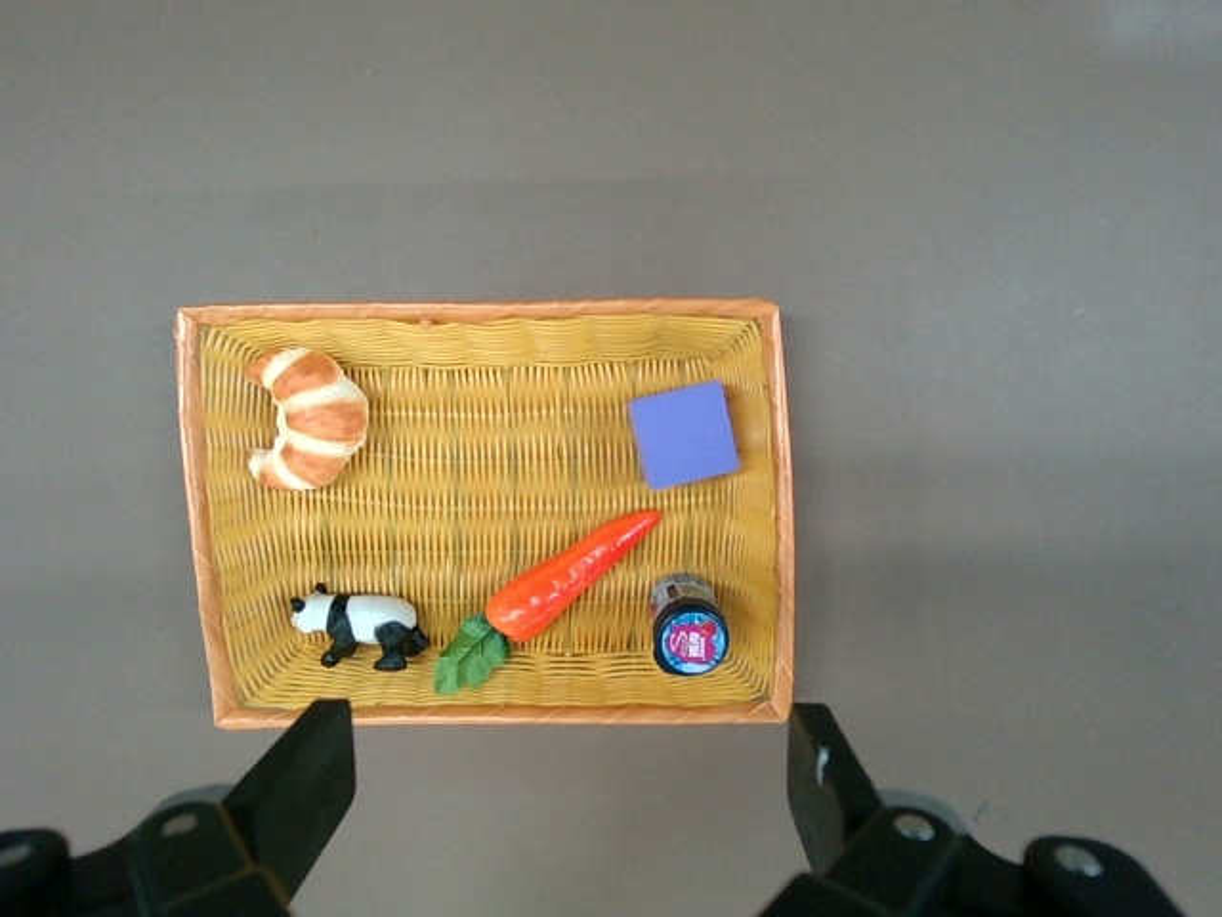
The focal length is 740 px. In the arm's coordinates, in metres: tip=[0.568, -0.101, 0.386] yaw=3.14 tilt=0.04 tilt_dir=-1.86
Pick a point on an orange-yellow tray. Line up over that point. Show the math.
Orange-yellow tray: pixel (774, 497)
Going straight down, the gripper lands at: (598, 527)
Error right in the picture ≈ 0.117 m
Error up in the picture ≈ 0.022 m
Picture right, in the arm's axes = (cos(yaw), sin(yaw)) = (cos(3.14), sin(3.14)) = (-1.000, 0.002)
Picture up, in the arm's axes = (-sin(yaw), cos(yaw)) = (-0.002, -1.000)
Move = error right × picture right + error up × picture up = 0.117 × (-1.000, 0.002) + 0.022 × (-0.002, -1.000) = (-0.117, -0.022) m
New position = tip + move = (0.568, -0.101) + (-0.117, -0.022) = (0.451, -0.123) m
Length of the move = √((-0.117)² + (-0.022)²) = 0.119 m
Already lined up (within 0.02 m)? 0.119 ≥ 0.02, so no
